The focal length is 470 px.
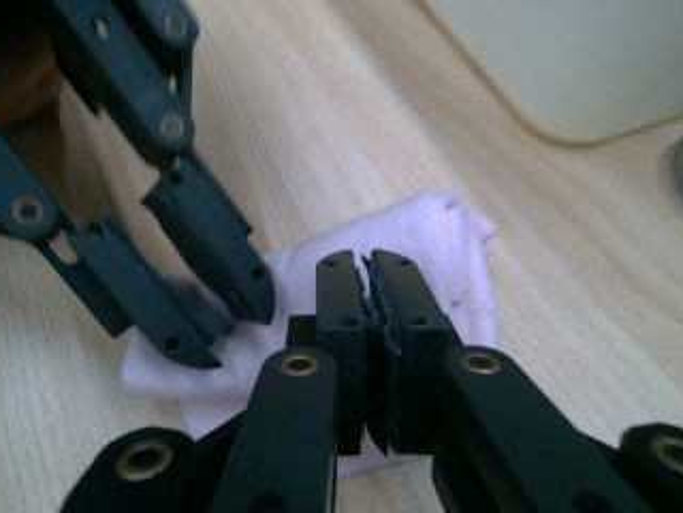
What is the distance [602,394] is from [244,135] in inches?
5.74

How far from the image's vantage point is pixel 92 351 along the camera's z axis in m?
0.126

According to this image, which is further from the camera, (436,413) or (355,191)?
(355,191)

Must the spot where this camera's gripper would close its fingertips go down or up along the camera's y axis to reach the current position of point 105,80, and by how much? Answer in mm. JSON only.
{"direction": "up", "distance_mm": 44}

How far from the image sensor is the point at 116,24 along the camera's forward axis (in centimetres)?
9.3

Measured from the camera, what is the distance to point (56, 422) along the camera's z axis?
11.7 centimetres

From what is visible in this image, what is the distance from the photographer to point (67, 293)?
13.4 cm

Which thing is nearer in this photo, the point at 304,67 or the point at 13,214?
the point at 13,214

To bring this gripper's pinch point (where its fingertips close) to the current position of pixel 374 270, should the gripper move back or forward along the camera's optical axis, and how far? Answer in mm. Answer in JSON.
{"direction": "back", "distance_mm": 18}

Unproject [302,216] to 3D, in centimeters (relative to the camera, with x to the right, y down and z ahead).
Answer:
(-1.4, -1.3, 15.7)

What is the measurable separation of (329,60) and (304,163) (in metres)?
0.059

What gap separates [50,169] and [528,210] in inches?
6.63

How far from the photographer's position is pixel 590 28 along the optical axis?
14.9cm

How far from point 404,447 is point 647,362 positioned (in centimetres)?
11.0

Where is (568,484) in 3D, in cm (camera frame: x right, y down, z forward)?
(2.3, 2.3, 4.8)

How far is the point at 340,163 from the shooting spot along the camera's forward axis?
171 mm

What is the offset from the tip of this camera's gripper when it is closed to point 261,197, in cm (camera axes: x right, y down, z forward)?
(-3.2, -2.7, 4.6)

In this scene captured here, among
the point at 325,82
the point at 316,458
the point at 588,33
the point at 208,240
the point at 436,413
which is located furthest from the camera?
the point at 325,82

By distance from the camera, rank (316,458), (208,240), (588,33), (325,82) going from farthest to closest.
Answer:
(325,82) > (588,33) > (208,240) > (316,458)

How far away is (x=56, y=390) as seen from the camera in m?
0.120

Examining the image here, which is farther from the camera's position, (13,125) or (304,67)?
(304,67)

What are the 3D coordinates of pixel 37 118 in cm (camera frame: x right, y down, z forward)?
(-11.1, -5.0, 16.4)

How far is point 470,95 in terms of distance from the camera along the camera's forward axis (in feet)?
0.648

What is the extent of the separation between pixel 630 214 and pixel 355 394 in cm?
15.1

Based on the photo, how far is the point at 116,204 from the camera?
5.94 inches

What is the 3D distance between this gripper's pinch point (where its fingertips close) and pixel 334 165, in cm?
7.0

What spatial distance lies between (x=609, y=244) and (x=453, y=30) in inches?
4.45
